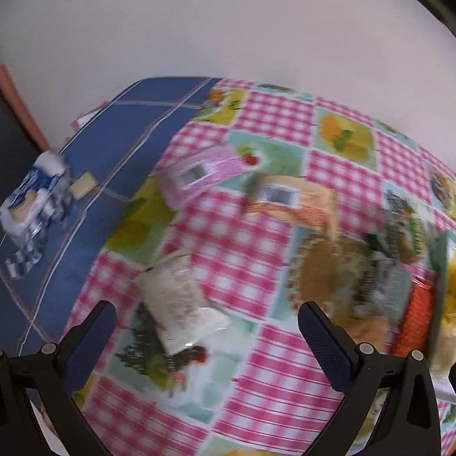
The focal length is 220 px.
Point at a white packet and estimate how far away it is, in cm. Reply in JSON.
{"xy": [174, 298], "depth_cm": 18.8}
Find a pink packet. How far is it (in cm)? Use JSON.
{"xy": [192, 176], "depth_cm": 22.7}
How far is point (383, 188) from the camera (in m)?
0.23
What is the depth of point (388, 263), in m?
0.16
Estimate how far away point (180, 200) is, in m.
0.23
